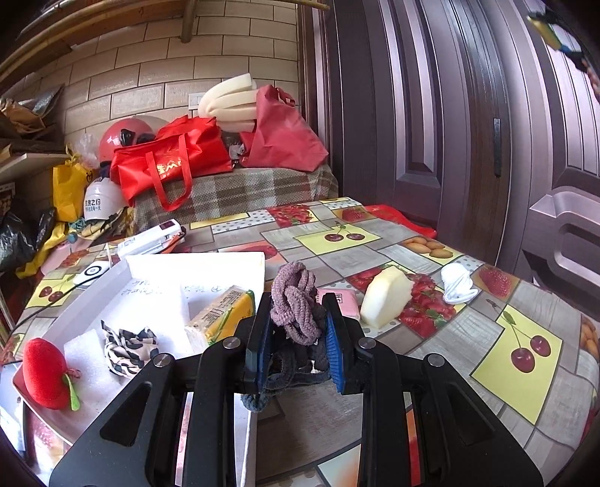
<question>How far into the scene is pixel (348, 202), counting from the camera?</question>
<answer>Around 67.3 cm</answer>
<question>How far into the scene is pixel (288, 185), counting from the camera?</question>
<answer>Around 76.9 cm</answer>
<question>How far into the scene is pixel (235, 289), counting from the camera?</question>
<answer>Around 21.4 cm</answer>
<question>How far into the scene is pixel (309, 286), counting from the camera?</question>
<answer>Around 10.5 cm</answer>
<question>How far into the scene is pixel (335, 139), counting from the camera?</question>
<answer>Around 84.8 cm</answer>
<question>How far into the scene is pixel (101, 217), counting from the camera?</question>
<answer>Around 59.4 cm</answer>
